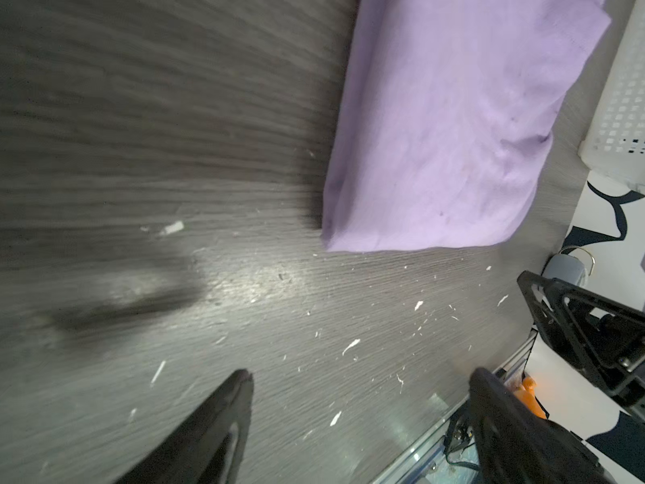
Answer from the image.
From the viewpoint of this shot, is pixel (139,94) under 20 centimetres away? yes
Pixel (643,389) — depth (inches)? approx. 6.9 inches
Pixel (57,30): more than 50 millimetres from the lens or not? yes
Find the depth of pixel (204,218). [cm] approx. 11.1 centimetres
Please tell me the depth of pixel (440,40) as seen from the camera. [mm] approx. 105 millimetres
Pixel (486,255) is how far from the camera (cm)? approx. 28.6 centimetres
